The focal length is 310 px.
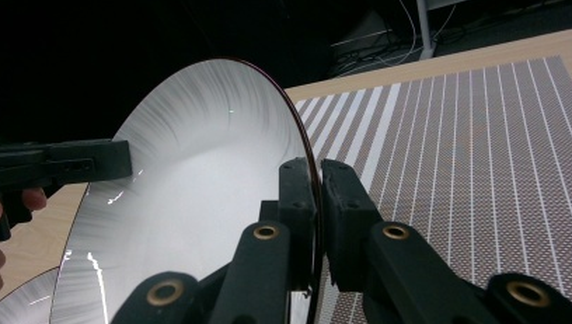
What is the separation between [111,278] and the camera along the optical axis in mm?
185

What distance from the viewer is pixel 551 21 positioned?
1541mm

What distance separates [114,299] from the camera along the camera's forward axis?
0.179 m

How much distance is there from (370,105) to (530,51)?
17.7 centimetres

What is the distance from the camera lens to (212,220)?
0.550ft

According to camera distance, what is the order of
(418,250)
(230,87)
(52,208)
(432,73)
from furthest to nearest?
(52,208)
(432,73)
(230,87)
(418,250)

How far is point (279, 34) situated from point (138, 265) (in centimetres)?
167.6

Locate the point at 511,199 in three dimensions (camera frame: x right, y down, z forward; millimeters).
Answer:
(153, 26, 205)

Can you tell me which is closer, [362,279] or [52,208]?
[362,279]

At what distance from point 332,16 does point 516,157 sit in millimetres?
2208

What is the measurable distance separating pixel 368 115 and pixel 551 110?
0.164m

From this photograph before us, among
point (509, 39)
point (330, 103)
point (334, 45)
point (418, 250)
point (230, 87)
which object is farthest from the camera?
point (334, 45)

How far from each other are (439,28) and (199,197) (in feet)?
6.916

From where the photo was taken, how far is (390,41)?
212.0 cm

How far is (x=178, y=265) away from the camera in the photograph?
17.0cm

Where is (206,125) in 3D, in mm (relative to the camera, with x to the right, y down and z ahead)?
(-48, -22, 185)

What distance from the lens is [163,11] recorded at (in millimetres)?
1428

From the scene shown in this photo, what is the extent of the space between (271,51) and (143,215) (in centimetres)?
165.7

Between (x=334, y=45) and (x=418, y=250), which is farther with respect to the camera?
(x=334, y=45)

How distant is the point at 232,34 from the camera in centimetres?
161.0

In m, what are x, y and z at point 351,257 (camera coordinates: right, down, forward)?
(0.016, 0.023, 0.075)

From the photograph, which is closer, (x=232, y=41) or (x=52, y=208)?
(x=52, y=208)

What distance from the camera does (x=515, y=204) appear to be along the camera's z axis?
0.660ft
